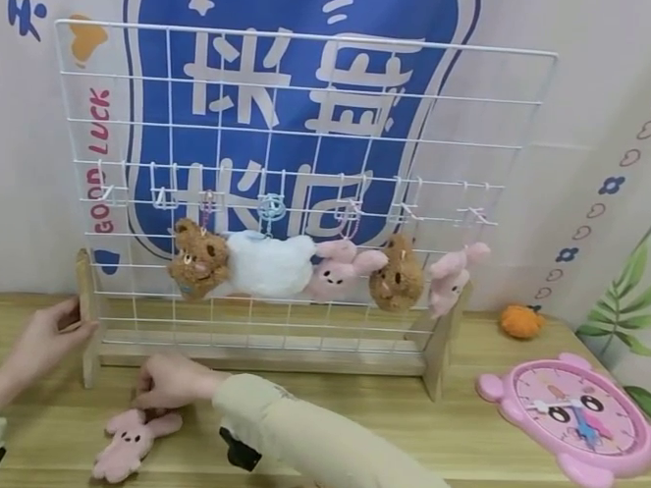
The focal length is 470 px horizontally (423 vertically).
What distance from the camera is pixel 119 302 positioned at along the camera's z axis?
0.648m

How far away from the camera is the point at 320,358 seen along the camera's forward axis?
2.189 feet

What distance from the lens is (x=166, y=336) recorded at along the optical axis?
0.621 m

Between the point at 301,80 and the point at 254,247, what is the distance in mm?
221

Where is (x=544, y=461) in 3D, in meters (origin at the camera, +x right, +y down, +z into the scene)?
(0.248, 0.278, 0.626)

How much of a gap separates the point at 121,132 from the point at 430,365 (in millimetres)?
525

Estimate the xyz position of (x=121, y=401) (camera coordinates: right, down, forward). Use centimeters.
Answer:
(-25.5, 22.1, 58.0)

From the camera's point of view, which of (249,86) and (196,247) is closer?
(196,247)

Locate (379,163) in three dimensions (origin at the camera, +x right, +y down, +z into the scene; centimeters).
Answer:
(7.2, -12.1, 65.3)

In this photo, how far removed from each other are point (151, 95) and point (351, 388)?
49.3 centimetres

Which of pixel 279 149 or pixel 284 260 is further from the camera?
pixel 279 149

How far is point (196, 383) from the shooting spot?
47.7 centimetres

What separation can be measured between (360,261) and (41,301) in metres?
0.496

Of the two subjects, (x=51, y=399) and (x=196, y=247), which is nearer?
(x=196, y=247)

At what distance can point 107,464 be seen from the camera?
0.474 meters

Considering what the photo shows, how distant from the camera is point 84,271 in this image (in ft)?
1.667

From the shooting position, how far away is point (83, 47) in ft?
1.523

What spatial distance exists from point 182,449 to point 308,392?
17.8 centimetres

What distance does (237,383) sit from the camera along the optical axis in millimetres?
463

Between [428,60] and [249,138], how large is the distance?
0.773 ft

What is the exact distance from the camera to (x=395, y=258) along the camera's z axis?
529mm
